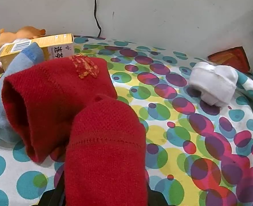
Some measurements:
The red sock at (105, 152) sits 83mm from the camera.
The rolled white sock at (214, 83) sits 180mm from the camera.
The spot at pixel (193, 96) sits 214mm from the camera.
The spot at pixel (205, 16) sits 262mm from the camera.
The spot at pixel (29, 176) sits 114mm from the camera.
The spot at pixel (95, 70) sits 147mm from the camera.
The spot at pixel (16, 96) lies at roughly 103mm from the camera.
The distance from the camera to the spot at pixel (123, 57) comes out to 264mm.
